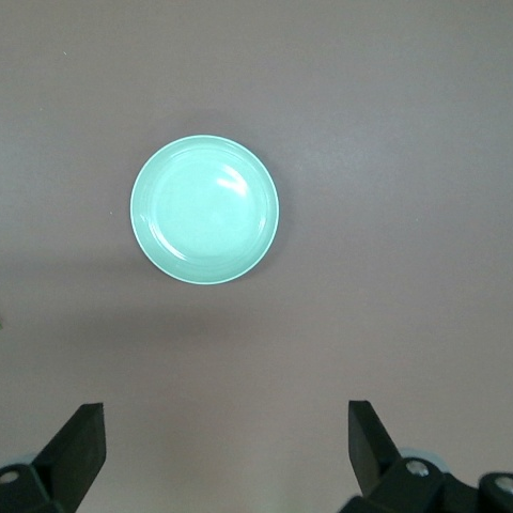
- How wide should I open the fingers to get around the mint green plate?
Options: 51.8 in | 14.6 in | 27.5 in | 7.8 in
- 7.8 in
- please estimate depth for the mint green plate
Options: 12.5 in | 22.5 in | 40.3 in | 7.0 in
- 22.5 in
